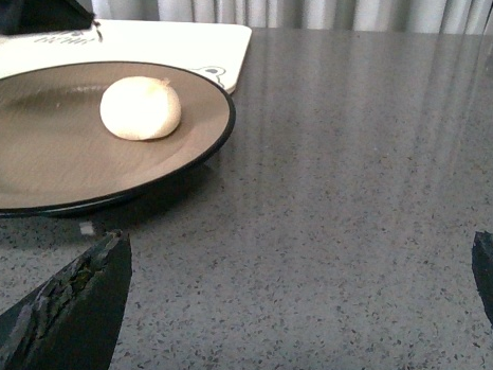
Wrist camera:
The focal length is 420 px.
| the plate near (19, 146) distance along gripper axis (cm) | 19.6 |
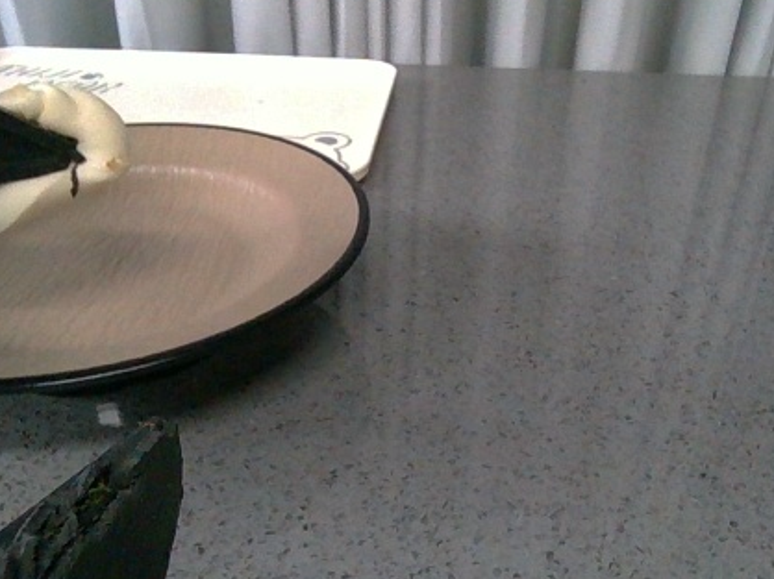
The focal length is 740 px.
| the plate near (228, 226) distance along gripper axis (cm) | 24.4 |
